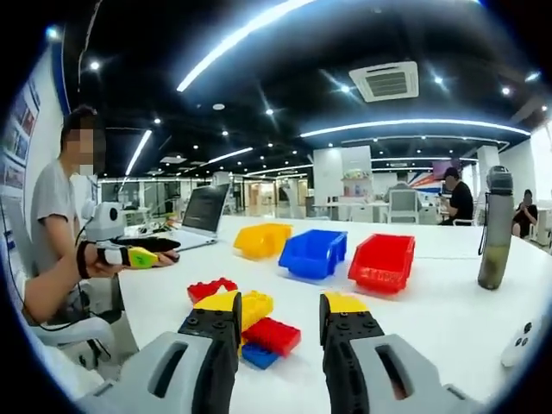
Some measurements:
Question: Along the viewing direction, how far away is the spot at (x=283, y=87) in feet?
Answer: 8.1

Question: For this image, determine the depth of the spot at (x=201, y=131). Measure in feet.
Answer: 12.4

Question: Is the camera closer to the spot at (x=155, y=78) than to the spot at (x=353, y=118)? Return a boolean.
Answer: true

Question: I'd like the distance from the camera to the spot at (x=204, y=277). Measure in feet.
Answer: 1.2

Question: What distance separates the spot at (x=254, y=90) from the camera in feet?
Answer: 8.3

